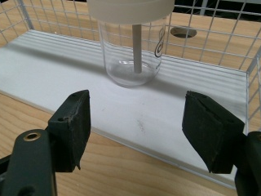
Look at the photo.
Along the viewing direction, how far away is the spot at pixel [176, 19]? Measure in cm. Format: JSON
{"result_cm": 39.0}
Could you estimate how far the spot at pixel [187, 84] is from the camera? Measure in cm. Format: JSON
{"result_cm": 22.2}
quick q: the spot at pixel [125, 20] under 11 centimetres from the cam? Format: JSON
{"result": false}
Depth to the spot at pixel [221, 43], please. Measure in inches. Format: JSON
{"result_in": 12.4}
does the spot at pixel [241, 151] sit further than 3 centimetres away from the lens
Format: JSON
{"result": true}
